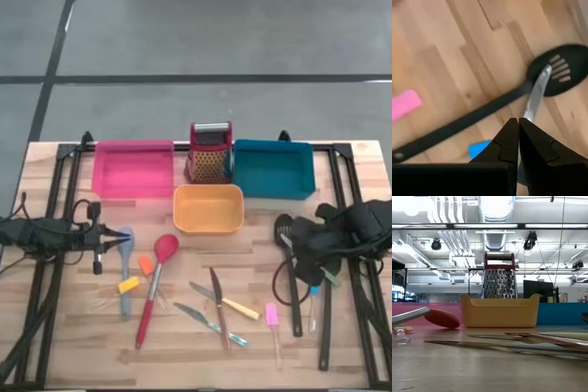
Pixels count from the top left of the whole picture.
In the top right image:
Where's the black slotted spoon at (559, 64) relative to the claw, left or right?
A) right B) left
A) right
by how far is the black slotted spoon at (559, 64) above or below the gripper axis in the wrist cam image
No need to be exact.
Up: 8 mm.
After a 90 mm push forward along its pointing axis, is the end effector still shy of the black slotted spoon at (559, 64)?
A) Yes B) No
A) Yes
